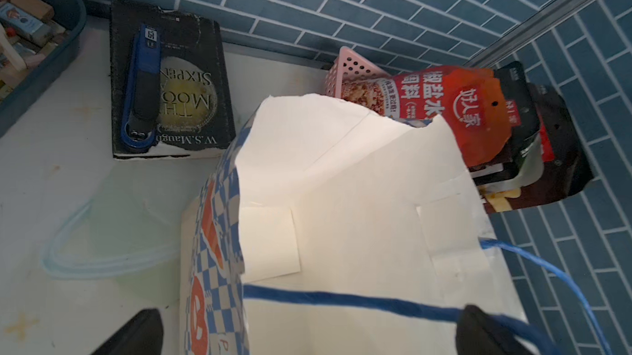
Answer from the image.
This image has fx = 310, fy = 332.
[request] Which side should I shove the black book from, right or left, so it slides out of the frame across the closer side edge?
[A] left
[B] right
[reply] B
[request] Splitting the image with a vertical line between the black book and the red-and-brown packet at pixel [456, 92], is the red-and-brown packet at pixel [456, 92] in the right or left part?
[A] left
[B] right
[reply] B
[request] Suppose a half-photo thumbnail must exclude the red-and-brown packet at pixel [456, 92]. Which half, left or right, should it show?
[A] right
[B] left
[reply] B
